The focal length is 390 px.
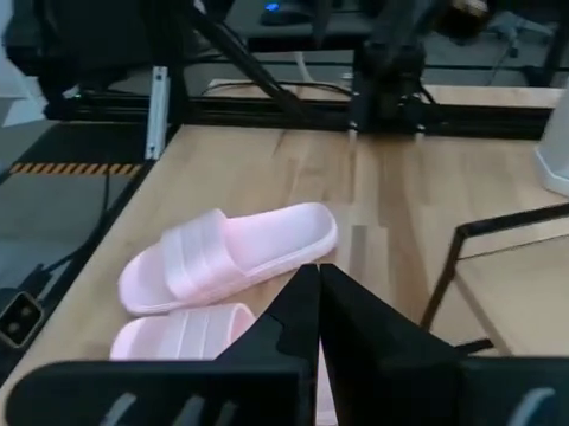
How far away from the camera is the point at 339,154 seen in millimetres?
607

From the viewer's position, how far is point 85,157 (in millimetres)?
2199

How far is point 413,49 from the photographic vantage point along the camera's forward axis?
0.560m

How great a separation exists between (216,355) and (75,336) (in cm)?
18.6

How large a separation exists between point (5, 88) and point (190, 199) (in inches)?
127.65

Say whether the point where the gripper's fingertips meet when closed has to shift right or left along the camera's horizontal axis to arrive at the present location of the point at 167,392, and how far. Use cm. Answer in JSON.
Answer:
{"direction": "left", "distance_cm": 2.2}

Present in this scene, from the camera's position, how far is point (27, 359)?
0.381 m

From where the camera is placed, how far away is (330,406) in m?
0.314

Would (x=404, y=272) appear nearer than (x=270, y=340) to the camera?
No

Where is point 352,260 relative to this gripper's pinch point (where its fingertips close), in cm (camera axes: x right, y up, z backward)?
(6.9, -3.7, -34.2)

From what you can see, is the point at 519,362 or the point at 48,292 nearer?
the point at 519,362

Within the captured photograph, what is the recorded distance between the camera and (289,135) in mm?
655

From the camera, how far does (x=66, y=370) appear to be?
3.5cm

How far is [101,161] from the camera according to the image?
215.8 centimetres

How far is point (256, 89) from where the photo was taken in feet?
2.470

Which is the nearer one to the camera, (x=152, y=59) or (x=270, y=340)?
(x=270, y=340)

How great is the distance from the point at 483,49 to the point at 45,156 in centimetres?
312.8

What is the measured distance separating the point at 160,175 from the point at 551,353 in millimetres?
530

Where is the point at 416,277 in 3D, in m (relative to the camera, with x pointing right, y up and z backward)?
(0.148, -0.072, -0.429)

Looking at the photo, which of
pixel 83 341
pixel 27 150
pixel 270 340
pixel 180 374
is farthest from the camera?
pixel 27 150

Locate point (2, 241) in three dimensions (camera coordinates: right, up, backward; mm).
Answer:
(-580, -60, -786)

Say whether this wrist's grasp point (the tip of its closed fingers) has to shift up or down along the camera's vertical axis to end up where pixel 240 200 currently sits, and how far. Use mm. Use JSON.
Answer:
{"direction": "up", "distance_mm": 36}

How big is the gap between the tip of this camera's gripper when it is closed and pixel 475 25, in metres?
0.268

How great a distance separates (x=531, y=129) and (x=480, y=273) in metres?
0.477

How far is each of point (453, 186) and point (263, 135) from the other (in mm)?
314

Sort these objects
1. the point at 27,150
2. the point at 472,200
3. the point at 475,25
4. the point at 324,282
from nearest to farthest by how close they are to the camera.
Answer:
the point at 324,282 → the point at 475,25 → the point at 472,200 → the point at 27,150

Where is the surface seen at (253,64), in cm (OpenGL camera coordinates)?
(-5.0, 23.7, -61.3)
